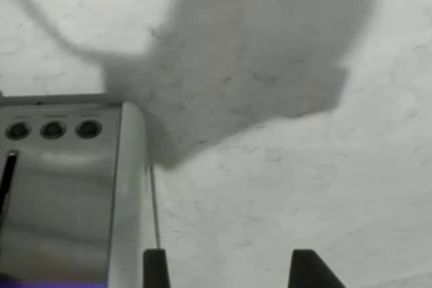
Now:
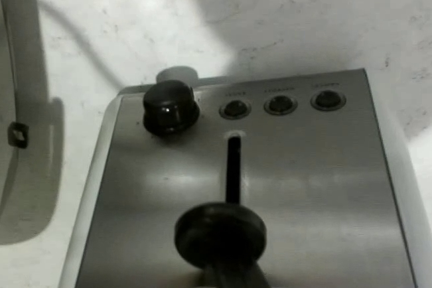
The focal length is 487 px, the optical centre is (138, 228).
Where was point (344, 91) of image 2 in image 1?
[102, 122]
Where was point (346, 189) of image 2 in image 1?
[83, 203]
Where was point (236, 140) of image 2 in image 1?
[13, 157]
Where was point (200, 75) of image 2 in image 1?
[4, 94]
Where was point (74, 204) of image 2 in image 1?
out of view
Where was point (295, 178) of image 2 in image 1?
[49, 192]
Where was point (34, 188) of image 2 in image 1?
out of view
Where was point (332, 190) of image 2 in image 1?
[73, 203]
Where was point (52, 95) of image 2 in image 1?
out of view
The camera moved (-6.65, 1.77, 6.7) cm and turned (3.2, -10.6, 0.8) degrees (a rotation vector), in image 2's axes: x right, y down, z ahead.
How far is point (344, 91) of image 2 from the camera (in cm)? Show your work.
Same point in image 1: (102, 122)
Lens distortion: small
Corrected for the turn = (102, 122) rotated by (-3.2, 10.6, -0.8) degrees = (191, 150)
Disparity in x = 191 - 344 = -153 px
Pixels from centre = 191 - 138 = 53 px
Depth = (focal length * move right - pixels from centre * move ahead) / disparity = (487 * (-6.65) - 53 * 6.7) / (-153) = (-3238.55 - 355.1) / (-153) = -3593.65 / (-153) = 23.5 cm
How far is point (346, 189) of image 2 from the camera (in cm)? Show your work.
Same point in image 1: (83, 203)
Lens distortion: small
Corrected for the turn = (83, 203) rotated by (-3.2, 10.6, -0.8) degrees = (173, 230)
Disparity in x = 173 - 346 = -173 px
Pixels from centre = 173 - 138 = 35 px
Depth = (focal length * move right - pixels from centre * move ahead) / disparity = (487 * (-6.65) - 35 * 6.7) / (-173) = (-3238.55 - 234.5) / (-173) = -3473.05 / (-173) = 20.1 cm
